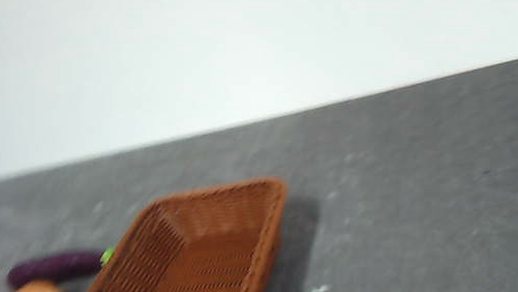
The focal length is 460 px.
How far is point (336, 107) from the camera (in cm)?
78.5
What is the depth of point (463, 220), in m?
0.48
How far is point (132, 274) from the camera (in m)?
0.52
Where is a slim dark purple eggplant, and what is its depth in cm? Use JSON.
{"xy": [56, 268], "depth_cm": 60.1}
